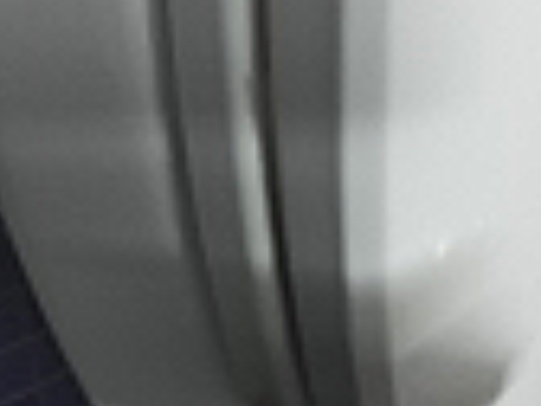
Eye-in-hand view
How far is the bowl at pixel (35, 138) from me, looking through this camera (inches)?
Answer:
5.0 inches.
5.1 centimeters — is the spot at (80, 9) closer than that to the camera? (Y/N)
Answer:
N.
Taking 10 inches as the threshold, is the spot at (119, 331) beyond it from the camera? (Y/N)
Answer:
N.
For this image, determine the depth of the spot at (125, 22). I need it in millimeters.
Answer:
107 millimeters.
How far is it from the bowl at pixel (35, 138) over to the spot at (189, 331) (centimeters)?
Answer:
5.2 centimeters.
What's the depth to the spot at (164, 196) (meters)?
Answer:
0.119 meters.
